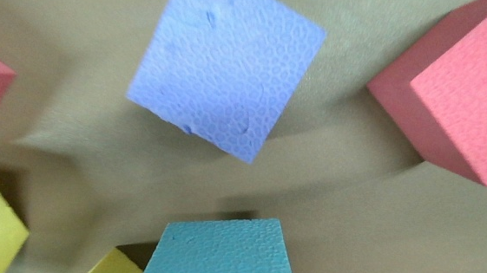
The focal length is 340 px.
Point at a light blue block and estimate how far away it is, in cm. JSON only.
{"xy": [230, 53], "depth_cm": 13.0}
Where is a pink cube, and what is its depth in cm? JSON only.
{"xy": [450, 90], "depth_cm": 13.4}
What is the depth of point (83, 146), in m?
0.204
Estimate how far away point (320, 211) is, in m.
0.209
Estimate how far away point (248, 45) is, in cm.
12.9
